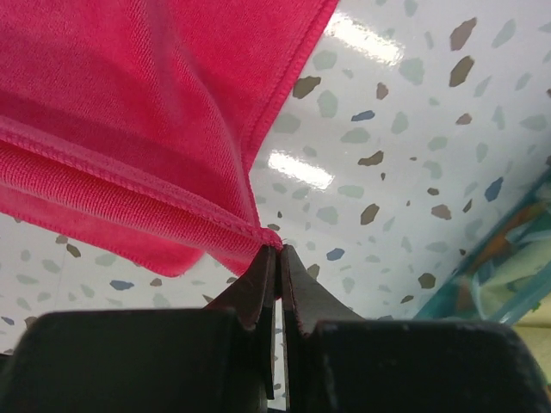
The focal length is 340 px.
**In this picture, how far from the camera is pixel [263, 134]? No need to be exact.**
About 23 cm from the camera.

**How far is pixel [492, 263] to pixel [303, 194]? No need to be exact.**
Just about 17 cm.

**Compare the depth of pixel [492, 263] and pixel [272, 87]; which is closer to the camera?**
That would be pixel [272, 87].

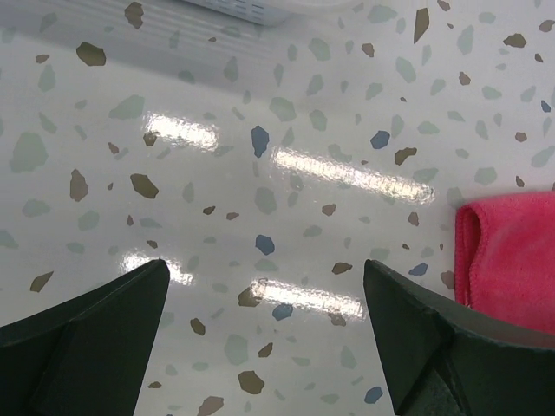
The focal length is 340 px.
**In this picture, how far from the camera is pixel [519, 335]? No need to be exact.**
About 7 cm from the camera.

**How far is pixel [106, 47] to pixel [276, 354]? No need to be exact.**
Just about 24 cm.

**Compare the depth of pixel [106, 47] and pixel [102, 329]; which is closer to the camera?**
That would be pixel [102, 329].

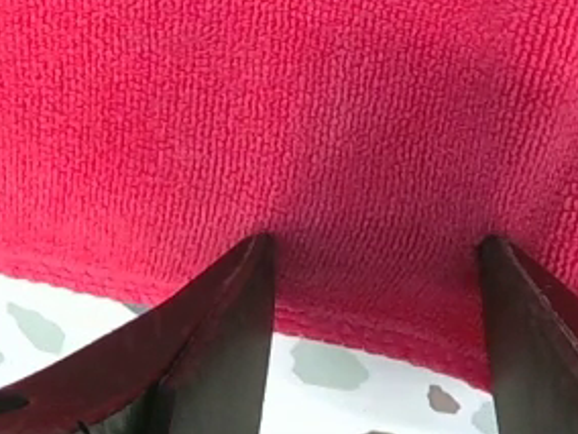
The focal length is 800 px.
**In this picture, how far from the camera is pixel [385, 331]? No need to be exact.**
About 16 cm from the camera.

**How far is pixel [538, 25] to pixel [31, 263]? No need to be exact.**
Just about 11 cm.

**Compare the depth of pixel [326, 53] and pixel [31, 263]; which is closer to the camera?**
That would be pixel [326, 53].

